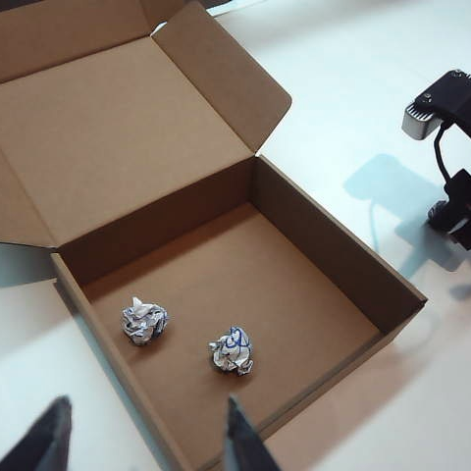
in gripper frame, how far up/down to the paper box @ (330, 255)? 11.8cm down
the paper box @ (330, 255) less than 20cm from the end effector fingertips no
